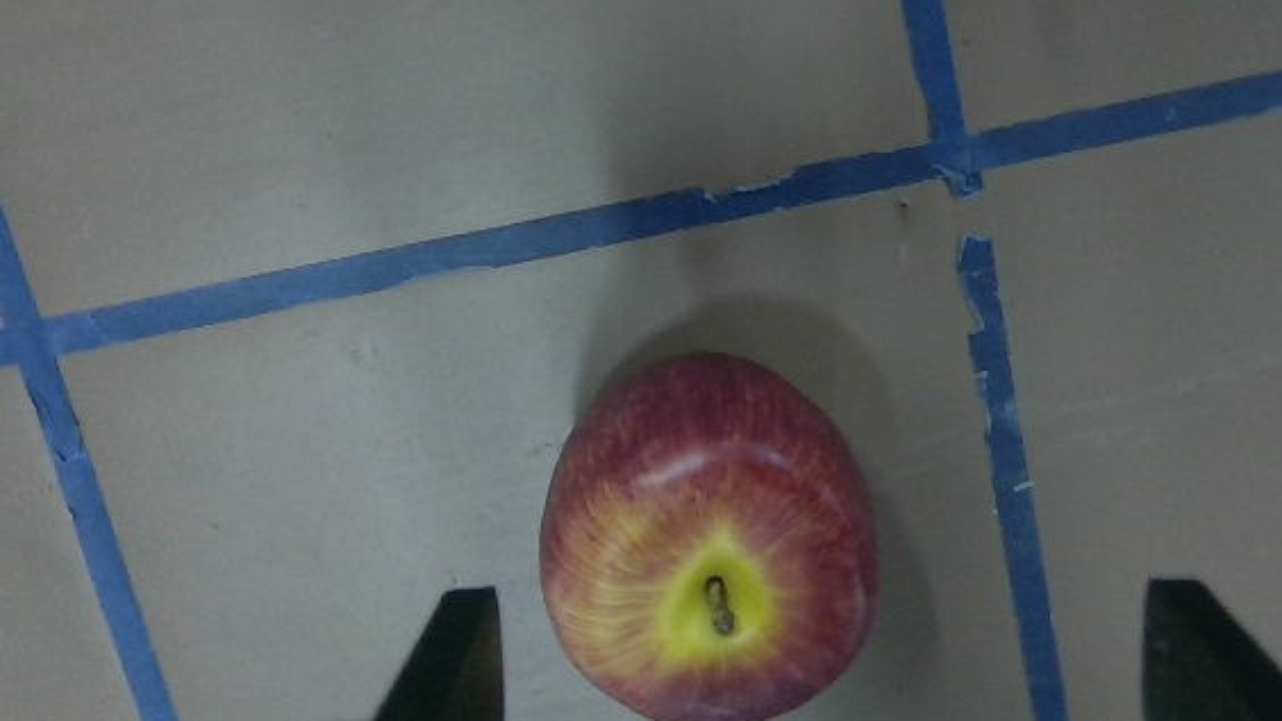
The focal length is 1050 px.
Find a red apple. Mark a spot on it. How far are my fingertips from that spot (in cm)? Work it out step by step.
Where the fingertips would meet: at (815, 607), depth ≈ 16.0 cm
Red apple: at (710, 576), depth ≈ 21.4 cm
Forward = object depth - fingertip depth = 21.4 - 16.0 = 5.4 cm
Right of the fingertips ≈ -1.7 cm
Down from the fingertips ≈ 1.3 cm
Total distance = √(forward² + right² + down²) = √(5.4² + (-1.7)² + 1.3²) = 5.8 cm
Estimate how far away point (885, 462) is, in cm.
27.8
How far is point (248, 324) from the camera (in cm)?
26.7
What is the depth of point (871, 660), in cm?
29.0
